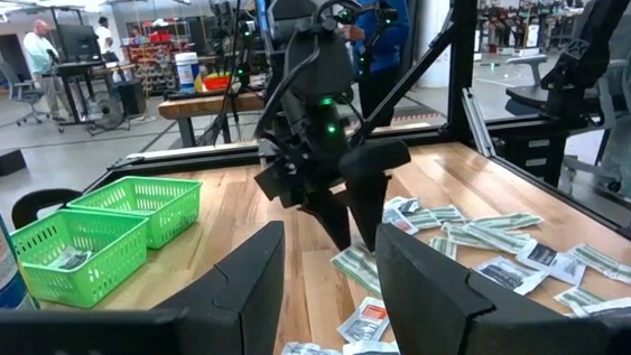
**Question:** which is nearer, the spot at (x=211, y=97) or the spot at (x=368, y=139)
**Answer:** the spot at (x=368, y=139)

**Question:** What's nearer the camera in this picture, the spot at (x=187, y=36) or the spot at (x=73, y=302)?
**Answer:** the spot at (x=73, y=302)

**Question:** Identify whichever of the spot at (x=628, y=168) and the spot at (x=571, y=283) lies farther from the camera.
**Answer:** the spot at (x=628, y=168)

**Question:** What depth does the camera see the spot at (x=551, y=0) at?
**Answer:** approx. 4.21 meters

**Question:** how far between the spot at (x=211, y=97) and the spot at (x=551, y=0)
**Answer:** approx. 4.30 meters

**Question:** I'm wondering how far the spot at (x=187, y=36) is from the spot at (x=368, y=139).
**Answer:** approx. 4.37 meters

